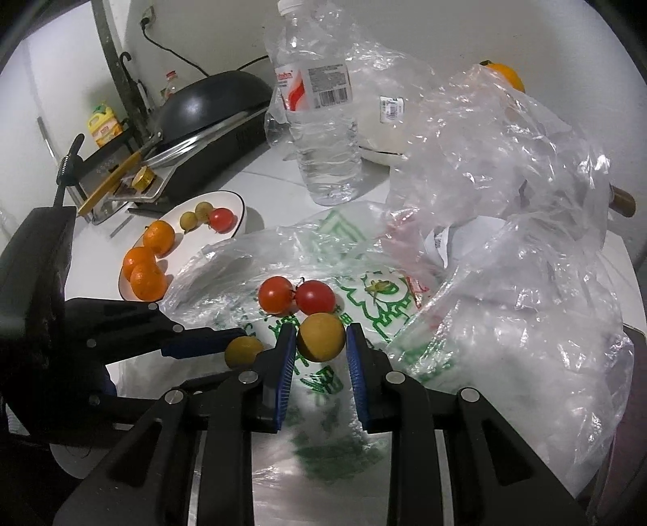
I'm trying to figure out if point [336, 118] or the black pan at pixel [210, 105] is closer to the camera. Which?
Going with point [336, 118].

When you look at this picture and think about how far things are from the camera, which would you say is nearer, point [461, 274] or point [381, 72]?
I'd say point [461, 274].

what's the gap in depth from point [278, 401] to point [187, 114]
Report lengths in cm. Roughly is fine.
Looks like 29cm.

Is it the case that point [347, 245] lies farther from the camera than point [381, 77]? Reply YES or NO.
NO

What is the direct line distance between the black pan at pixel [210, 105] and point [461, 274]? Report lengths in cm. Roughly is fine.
approx 48cm

